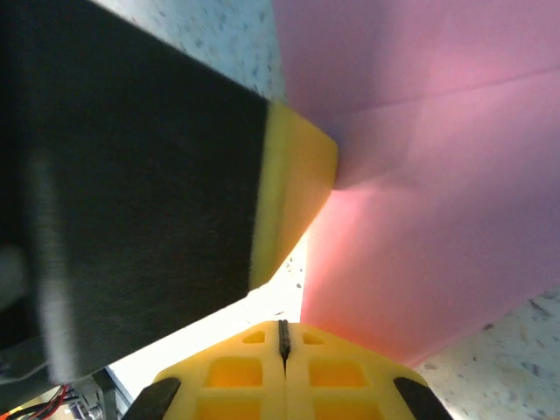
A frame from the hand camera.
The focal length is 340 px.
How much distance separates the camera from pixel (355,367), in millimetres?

69

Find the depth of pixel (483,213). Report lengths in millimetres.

69

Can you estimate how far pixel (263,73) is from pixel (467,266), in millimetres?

74

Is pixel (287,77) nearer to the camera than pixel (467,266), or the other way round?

pixel (467,266)

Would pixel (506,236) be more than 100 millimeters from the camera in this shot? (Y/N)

N.

